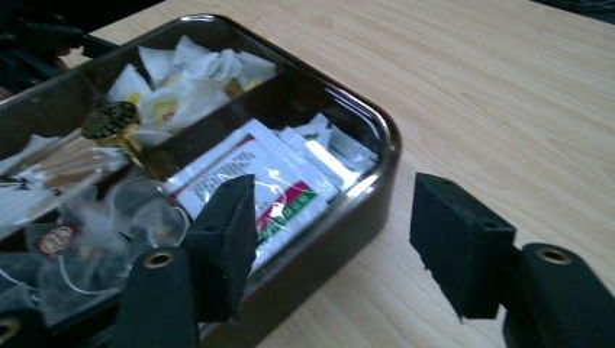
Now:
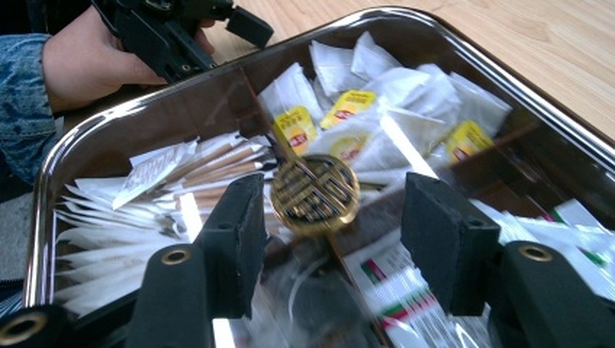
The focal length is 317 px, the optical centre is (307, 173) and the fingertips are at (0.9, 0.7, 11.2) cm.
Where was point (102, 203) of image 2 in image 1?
out of view
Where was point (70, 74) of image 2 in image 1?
out of view
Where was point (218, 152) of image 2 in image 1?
[71, 138]
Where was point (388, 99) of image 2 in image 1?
[189, 73]
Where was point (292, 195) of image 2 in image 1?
[96, 126]
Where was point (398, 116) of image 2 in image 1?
[195, 82]
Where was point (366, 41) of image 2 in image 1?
[185, 42]
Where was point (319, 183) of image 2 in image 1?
[114, 116]
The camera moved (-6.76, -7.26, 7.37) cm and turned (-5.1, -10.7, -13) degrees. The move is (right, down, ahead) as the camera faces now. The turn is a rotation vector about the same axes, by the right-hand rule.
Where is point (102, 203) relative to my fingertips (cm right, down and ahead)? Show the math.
Match in image 1: out of view, so can't triangulate
Depth by eye ≈ 17.3 cm
Right of the camera = (x - centre x) · depth / focal length = (102 - 307) · 17.3 / 317 = -11.2 cm
Down from the camera = (y - centre y) · depth / focal length = (203 - 173) · 17.3 / 317 = 1.6 cm
Offset = (right, down, depth) - fingertips = (-11.2, 1.6, 17.3) - (0.9, 0.7, 11.2) = (-12.1, 0.9, 6.1) cm
Would the fingertips close on that exact spot? no
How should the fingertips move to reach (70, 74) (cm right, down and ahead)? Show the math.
Match in image 1: out of view, so can't triangulate
Depth by eye ≈ 24.0 cm
Right of the camera ≈ -18.2 cm
Down from the camera ≈ -7.6 cm
Offset = (right, down, depth) - fingertips = (-18.2, -7.6, 24.0) - (0.9, 0.7, 11.2) = (-19.1, -8.3, 12.8) cm
Would the fingertips close on that exact spot? no
